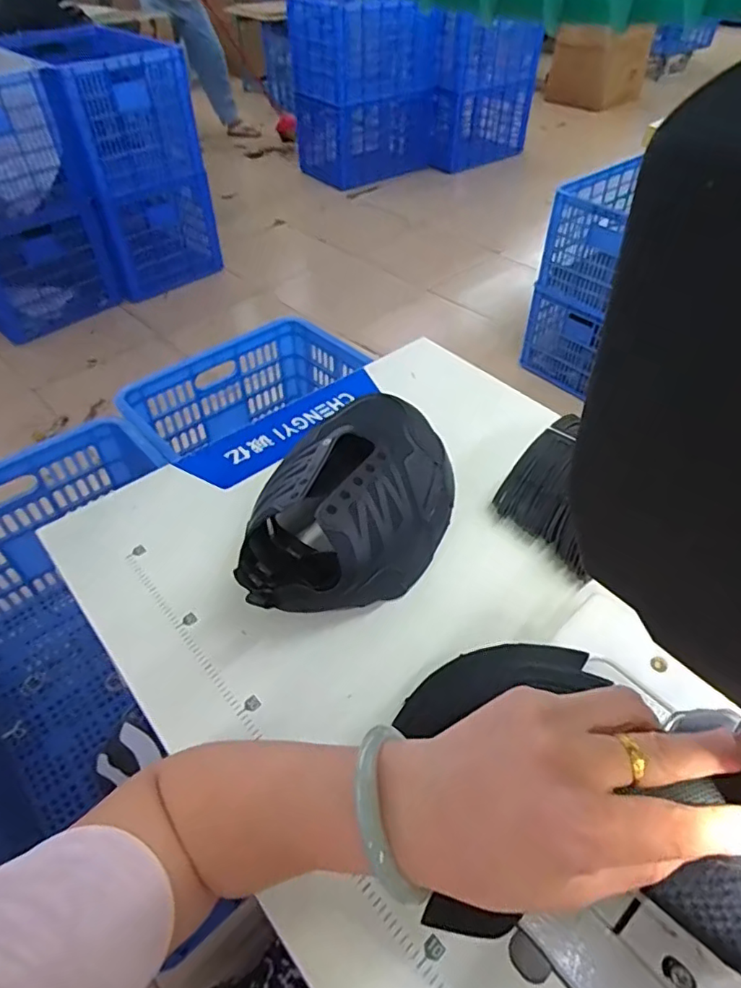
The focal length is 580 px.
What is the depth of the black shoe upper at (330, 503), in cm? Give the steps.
Endpoints: (252, 509), (453, 509)
Physical size ≈ 18.0 cm
Size in the image = 453 - 252 = 201 px
Depth = focal length · physical size / size in the image = 580 · 18.0 / 201 = 51.9 cm
